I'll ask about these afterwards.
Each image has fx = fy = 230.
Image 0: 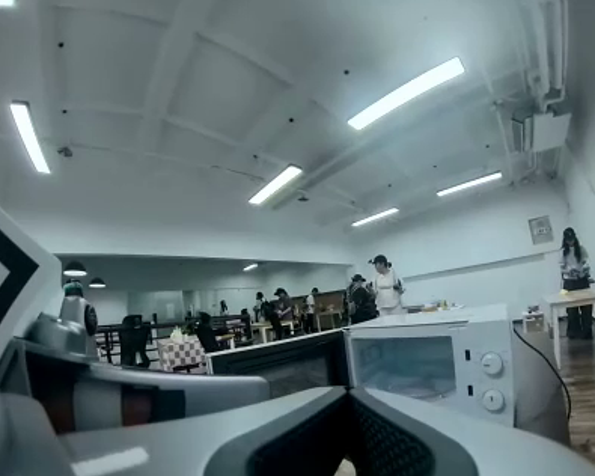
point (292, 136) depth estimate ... 365cm.
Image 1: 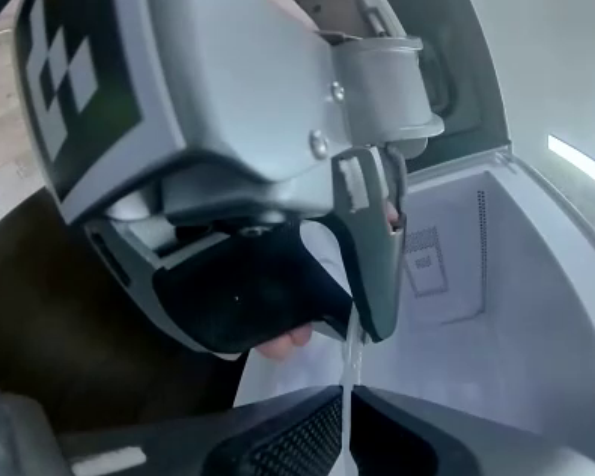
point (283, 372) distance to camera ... 14cm.
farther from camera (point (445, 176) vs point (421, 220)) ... Point (421, 220).
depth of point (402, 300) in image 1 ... 32cm.
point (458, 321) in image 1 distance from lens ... 29cm.
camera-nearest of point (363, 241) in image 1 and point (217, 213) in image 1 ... Point (217, 213) in image 1.
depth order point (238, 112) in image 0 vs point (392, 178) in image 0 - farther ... Point (392, 178) in image 0.
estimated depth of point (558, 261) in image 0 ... 255cm.
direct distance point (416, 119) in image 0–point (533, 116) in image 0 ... 155cm.
